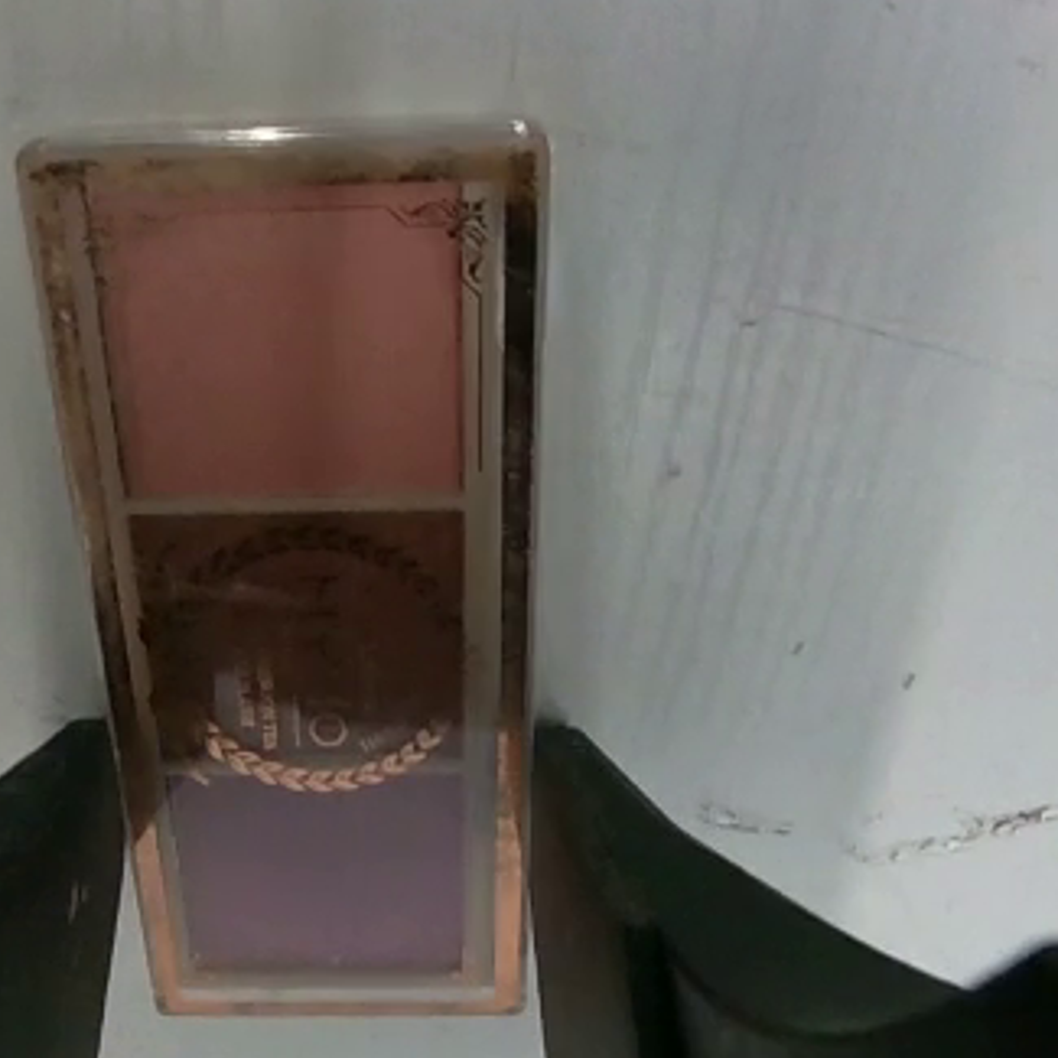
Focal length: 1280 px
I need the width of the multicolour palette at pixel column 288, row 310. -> about 4.5 centimetres
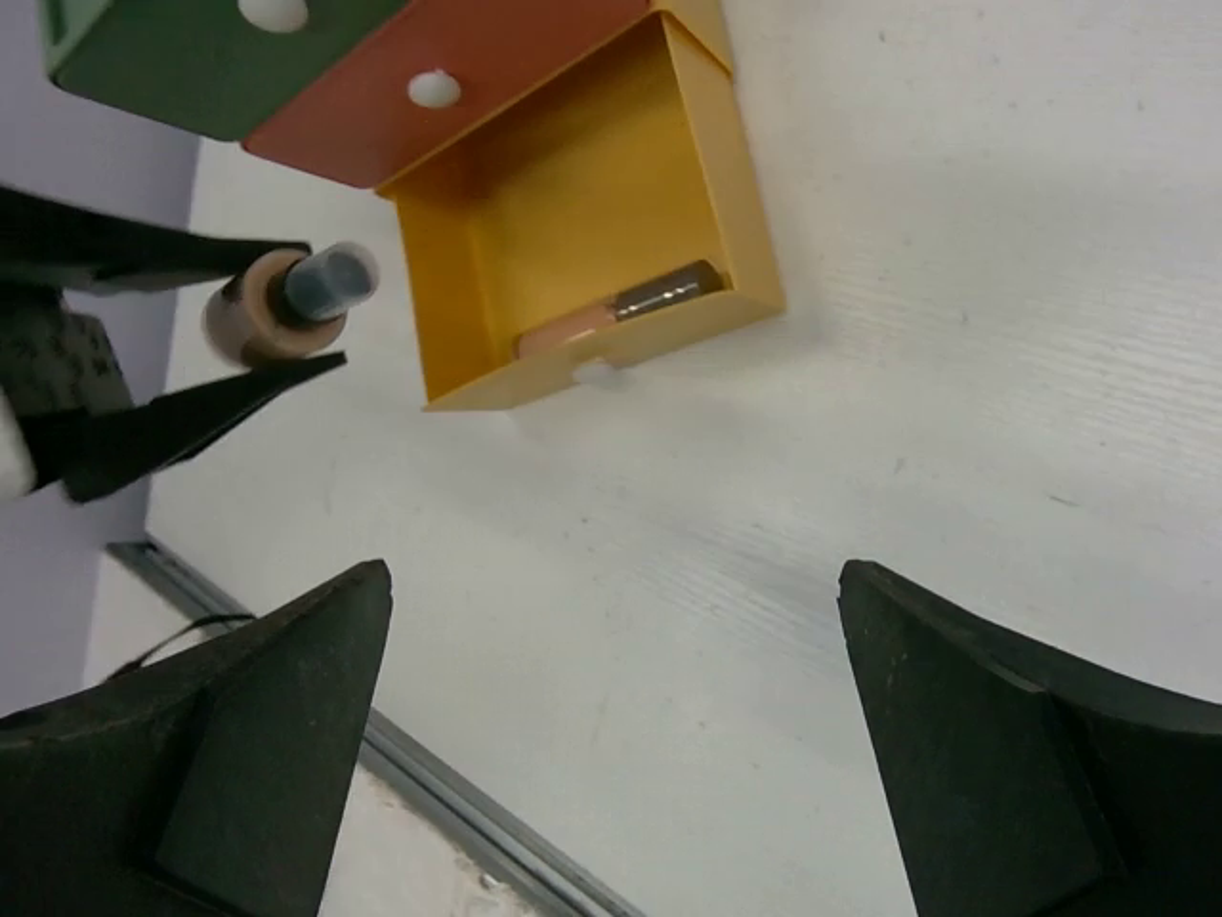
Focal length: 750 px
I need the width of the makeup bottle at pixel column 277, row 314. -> about 3.7 centimetres
